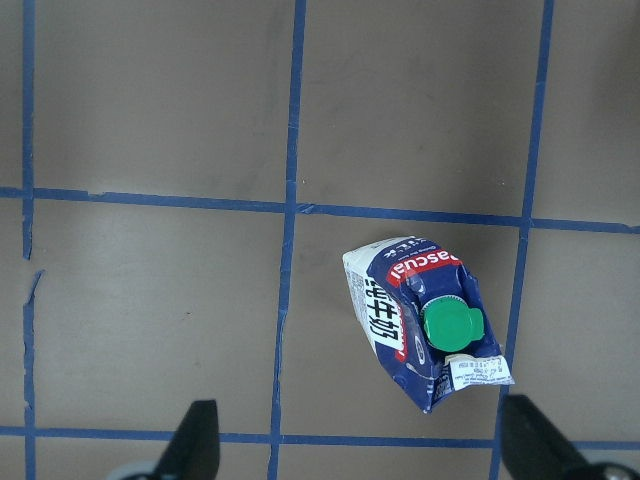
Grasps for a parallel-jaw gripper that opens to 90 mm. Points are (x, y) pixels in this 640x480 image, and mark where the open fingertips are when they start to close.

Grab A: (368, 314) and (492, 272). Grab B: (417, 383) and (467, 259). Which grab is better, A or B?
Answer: A

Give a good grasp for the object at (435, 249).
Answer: [[379, 368], [515, 335]]

